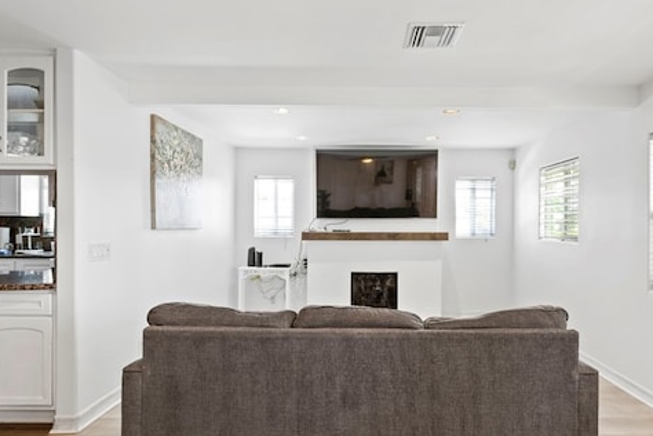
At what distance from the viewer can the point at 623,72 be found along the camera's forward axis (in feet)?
11.5

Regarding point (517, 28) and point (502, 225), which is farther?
point (502, 225)

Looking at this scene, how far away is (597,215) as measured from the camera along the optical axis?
4549 millimetres

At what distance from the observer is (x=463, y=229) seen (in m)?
7.15

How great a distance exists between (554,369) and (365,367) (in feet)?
2.69

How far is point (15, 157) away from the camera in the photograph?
11.4ft

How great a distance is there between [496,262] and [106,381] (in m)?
5.10

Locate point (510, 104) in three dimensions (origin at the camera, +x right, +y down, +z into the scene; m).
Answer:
(1.39, -0.86, 3.90)

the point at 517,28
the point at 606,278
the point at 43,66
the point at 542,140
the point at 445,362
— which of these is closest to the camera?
the point at 445,362

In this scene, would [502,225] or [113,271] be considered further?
[502,225]

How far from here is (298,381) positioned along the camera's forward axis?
2330 millimetres

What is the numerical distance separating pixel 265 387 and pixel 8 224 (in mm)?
3488

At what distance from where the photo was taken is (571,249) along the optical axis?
203 inches

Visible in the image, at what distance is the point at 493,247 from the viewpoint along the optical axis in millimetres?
7116

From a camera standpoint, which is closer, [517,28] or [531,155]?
[517,28]

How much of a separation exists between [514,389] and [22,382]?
2.97 m

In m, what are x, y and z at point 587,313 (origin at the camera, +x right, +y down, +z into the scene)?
(2.43, 0.89, 4.76)

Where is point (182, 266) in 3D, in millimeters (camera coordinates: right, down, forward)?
(-1400, 479, 5323)

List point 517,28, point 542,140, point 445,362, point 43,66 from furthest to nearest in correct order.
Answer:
point 542,140
point 43,66
point 517,28
point 445,362

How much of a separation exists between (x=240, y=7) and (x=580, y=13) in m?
1.71

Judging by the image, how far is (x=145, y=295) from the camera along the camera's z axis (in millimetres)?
4419

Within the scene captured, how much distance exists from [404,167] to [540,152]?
5.74ft

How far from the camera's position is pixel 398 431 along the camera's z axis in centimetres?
229
